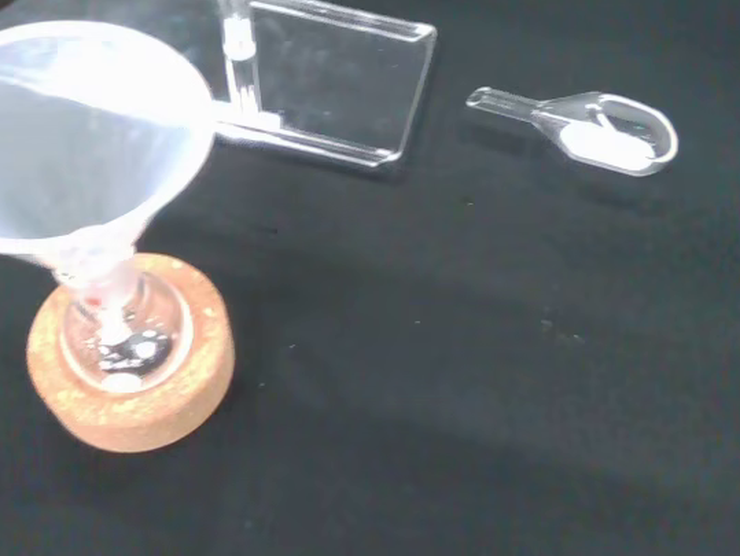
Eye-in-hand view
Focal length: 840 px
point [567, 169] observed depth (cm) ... 43.2
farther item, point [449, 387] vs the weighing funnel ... weighing funnel
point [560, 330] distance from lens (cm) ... 38.7
